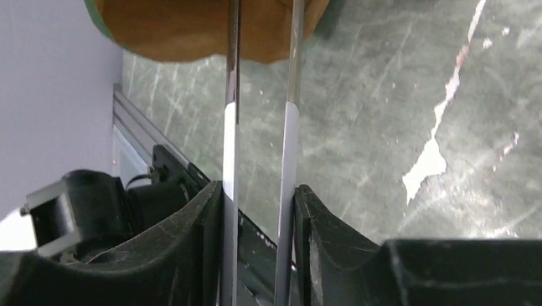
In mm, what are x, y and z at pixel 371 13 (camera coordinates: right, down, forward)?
(59, -82, 212)

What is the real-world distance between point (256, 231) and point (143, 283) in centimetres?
27.6

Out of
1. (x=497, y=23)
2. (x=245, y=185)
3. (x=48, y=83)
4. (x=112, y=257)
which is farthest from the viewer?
(x=48, y=83)

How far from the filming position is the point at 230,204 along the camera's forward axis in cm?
13.5

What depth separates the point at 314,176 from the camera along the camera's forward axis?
267mm

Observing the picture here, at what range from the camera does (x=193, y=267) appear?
0.10 metres

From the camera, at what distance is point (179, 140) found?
43.9 centimetres

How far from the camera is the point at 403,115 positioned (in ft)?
0.67

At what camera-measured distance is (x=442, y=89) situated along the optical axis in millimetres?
185

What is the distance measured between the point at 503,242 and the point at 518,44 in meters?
0.16

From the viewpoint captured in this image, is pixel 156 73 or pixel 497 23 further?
pixel 156 73

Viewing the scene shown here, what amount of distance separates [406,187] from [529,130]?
0.228 feet

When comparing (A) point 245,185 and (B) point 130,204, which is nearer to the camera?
(A) point 245,185

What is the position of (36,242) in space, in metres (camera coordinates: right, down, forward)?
(-0.198, 0.076, 0.307)

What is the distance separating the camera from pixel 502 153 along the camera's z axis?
16.7 cm

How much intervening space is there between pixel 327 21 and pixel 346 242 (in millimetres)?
189

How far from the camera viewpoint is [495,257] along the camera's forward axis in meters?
0.03

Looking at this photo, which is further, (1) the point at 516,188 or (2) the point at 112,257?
(1) the point at 516,188

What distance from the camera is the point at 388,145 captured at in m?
0.21

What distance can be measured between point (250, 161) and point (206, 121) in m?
0.08

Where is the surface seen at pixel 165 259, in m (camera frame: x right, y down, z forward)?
(-0.022, 0.022, 0.075)

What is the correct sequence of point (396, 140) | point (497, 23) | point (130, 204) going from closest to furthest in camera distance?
point (497, 23), point (396, 140), point (130, 204)

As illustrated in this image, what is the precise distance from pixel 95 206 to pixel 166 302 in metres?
0.29
